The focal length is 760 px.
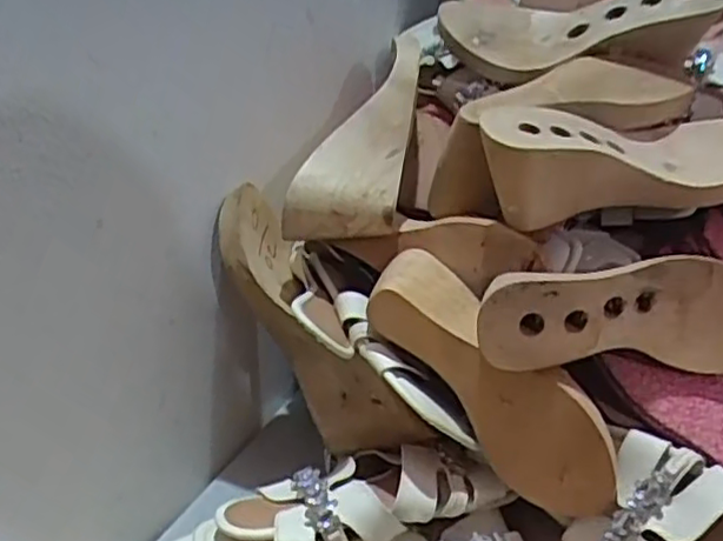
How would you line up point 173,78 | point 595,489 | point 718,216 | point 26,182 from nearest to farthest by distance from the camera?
point 26,182, point 595,489, point 718,216, point 173,78

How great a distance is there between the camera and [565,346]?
1.592 feet

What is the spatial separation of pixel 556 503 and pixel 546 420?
0.060 m

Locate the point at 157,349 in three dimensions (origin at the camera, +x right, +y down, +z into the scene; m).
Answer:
(-0.149, 0.058, 0.554)

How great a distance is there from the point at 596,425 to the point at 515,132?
198 mm

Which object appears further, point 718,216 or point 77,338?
point 718,216

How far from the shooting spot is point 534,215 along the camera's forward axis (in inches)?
22.15

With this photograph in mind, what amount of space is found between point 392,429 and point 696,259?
0.241 m

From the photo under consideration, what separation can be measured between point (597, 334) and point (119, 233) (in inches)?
12.62

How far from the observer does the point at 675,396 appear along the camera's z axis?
1.745 feet

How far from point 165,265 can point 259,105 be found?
0.264 m

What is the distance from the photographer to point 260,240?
596 millimetres

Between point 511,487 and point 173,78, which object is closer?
point 511,487

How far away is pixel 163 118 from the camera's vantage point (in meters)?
0.823

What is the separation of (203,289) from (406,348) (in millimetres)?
169

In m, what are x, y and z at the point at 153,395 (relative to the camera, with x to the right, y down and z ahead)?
(-0.155, 0.094, 0.566)

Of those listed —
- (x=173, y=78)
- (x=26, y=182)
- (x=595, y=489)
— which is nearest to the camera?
(x=26, y=182)

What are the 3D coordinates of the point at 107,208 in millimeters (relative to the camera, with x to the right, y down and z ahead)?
(-163, -40, 488)

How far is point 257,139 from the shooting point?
2.576ft

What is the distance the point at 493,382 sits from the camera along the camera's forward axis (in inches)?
19.59

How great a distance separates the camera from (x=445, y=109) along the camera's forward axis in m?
0.665

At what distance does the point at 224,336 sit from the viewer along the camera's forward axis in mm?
629

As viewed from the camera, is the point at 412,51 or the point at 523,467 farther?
the point at 412,51
